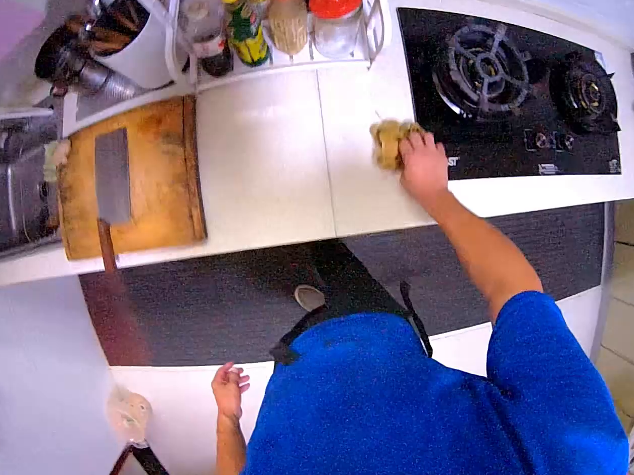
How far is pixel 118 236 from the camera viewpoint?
23.76 inches

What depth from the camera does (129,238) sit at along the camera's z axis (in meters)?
0.606

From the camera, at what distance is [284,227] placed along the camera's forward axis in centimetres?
63.7

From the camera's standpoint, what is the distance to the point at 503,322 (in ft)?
0.917

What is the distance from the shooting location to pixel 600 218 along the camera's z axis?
4.714ft

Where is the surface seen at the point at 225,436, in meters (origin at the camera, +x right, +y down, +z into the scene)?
(-0.186, 0.375, 0.485)

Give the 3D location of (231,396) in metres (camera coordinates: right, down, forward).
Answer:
(-0.189, 0.334, 0.581)

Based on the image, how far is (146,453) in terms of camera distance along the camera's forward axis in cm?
149.8

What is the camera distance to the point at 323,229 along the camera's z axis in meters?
0.642

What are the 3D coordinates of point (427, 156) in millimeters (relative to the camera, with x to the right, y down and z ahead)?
(206, -155, 544)

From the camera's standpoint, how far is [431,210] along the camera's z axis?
514mm

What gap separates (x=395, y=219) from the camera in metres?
0.641
